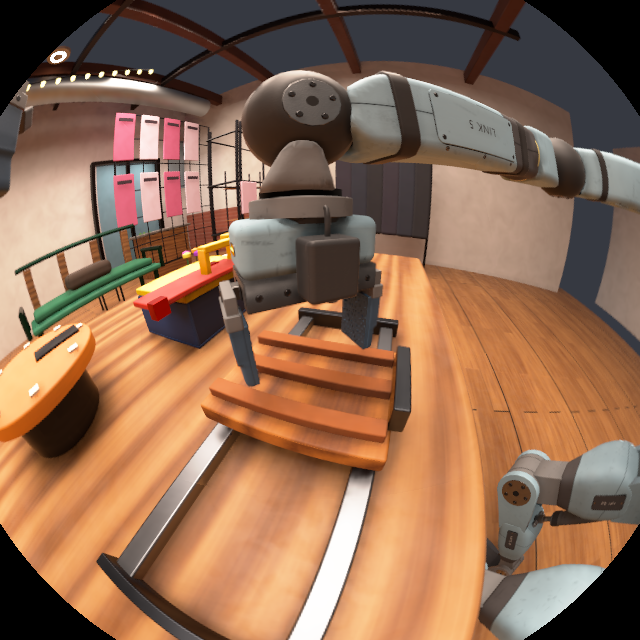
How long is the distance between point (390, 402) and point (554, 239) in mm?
5675

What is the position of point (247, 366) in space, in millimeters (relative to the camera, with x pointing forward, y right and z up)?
(153, -51, -33)

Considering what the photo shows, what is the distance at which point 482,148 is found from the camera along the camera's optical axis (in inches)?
4.50

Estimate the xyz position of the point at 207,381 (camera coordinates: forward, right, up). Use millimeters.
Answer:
(300, -165, -90)

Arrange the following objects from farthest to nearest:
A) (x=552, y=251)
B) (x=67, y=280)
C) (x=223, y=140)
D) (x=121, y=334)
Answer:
(x=223, y=140) → (x=552, y=251) → (x=67, y=280) → (x=121, y=334)

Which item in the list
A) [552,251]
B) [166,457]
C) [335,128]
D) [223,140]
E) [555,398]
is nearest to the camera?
[335,128]

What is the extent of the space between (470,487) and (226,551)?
23.5 centimetres

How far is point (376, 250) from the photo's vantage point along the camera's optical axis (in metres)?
4.218

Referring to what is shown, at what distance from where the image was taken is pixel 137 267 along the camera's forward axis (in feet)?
6.311

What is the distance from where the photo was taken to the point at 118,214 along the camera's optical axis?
2275mm

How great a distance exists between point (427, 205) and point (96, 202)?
19.126ft

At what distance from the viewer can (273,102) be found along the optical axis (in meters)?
0.079

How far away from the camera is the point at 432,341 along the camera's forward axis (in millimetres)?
387

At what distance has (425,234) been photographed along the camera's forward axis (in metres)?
2.792

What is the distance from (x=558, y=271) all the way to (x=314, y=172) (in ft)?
19.586

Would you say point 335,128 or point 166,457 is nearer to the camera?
point 335,128

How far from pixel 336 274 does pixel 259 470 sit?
199 millimetres

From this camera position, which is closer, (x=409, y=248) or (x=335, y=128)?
(x=335, y=128)

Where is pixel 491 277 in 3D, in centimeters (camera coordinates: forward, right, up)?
(352.6, 333.9, 82.8)

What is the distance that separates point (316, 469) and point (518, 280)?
5325 millimetres

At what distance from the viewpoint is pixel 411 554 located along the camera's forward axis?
10.6 cm

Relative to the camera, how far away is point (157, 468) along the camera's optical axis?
16.7 centimetres

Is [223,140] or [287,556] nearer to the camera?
[287,556]
